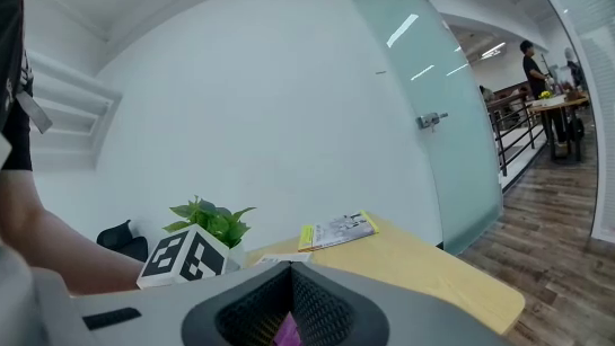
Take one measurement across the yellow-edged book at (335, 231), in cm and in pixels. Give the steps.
Physical span ≈ 26.5 cm
Edges: (299, 241), (372, 222)
Span in pixels = √((372 - 299)² + (241 - 222)²) = 75 px
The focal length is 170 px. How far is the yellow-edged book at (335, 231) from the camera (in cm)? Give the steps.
Depth = focal length · physical span / span in pixels = 170 · 26.5 / 75 = 60.1 cm
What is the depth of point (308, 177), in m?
0.990
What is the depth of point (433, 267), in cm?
26.8
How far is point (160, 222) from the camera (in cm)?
97.9
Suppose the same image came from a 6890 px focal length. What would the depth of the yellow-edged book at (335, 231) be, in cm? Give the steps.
Depth = focal length · physical span / span in pixels = 6890 · 26.5 / 75 = 2434.5 cm
